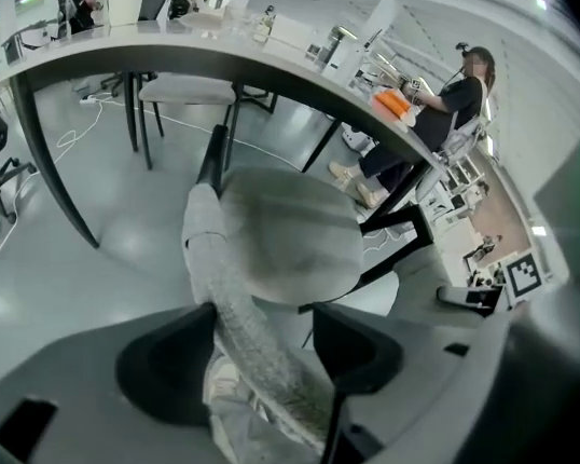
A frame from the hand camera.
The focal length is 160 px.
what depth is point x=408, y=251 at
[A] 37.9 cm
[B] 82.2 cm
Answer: [A]
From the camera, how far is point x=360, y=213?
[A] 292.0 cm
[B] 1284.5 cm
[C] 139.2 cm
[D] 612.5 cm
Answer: [C]
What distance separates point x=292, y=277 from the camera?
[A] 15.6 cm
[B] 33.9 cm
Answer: [B]
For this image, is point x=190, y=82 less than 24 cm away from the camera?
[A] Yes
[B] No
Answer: [B]
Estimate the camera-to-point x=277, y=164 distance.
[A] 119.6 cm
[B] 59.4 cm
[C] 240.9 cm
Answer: [A]
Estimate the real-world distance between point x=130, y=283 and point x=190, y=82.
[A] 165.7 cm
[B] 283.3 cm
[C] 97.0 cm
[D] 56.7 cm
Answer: [C]
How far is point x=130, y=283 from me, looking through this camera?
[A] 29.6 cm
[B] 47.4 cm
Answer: [B]
